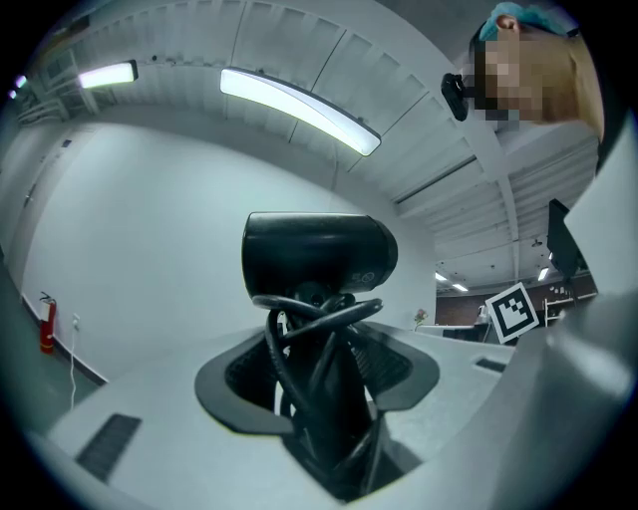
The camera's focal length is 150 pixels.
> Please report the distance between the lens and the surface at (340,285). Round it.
12 cm.
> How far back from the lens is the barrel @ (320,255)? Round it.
11 cm.
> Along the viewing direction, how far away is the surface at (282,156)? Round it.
122 cm.
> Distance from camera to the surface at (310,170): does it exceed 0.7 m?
Yes.
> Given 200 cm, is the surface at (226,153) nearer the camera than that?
Yes.
